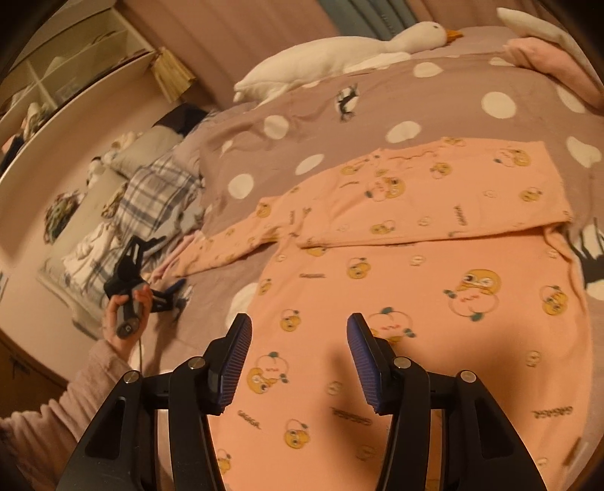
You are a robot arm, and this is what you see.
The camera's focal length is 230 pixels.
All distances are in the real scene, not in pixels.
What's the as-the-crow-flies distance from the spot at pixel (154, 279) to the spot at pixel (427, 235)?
612 mm
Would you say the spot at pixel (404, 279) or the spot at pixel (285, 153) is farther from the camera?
The spot at pixel (285, 153)
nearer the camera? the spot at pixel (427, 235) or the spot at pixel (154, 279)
The spot at pixel (427, 235)
